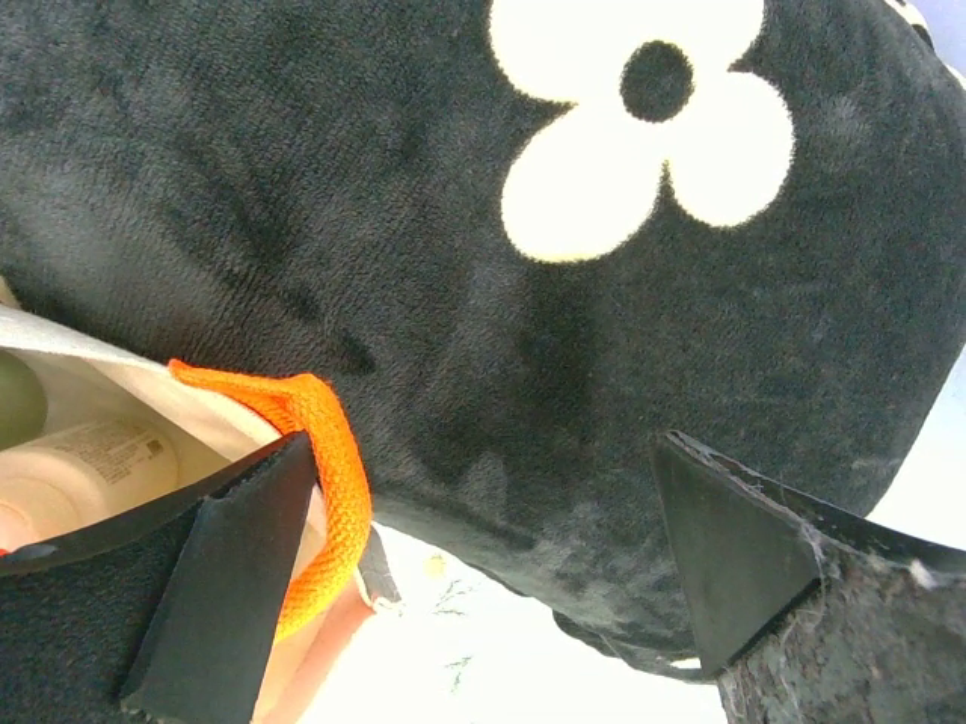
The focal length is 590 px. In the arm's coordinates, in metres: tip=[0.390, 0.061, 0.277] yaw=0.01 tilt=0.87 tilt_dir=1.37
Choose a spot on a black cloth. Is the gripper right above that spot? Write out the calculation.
Black cloth: at (453, 227)
Spot straight below the gripper: (447, 418)
Gap right in the picture ≈ -0.003 m
Gap up in the picture ≈ 0.059 m
Picture right, in the arm's axes = (cos(yaw), sin(yaw)) = (cos(0.01), sin(0.01)) = (1.000, 0.010)
Picture up, in the arm's axes = (-sin(yaw), cos(yaw)) = (-0.010, 1.000)
Move = gap right · picture right + gap up · picture up = -0.003 · (1.000, 0.010) + 0.059 · (-0.010, 1.000) = (-0.004, 0.059) m
Goal = tip + move = (0.390, 0.061) + (-0.004, 0.059) = (0.386, 0.120) m
Distance to move = √((-0.004)² + 0.059²) = 0.059 m
Lined up (within 0.02 m)? 0.059 ≥ 0.02, so no
